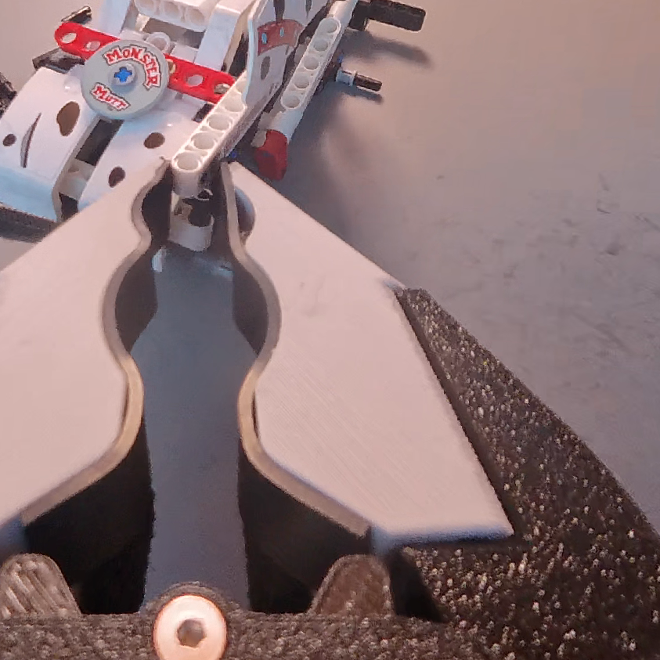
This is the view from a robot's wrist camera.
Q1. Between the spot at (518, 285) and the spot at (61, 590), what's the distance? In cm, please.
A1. 20.5

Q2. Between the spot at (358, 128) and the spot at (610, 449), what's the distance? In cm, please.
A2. 14.6

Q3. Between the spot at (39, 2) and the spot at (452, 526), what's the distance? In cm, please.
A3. 31.6

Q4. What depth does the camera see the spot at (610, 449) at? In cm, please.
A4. 21.5

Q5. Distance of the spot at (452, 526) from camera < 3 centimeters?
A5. no

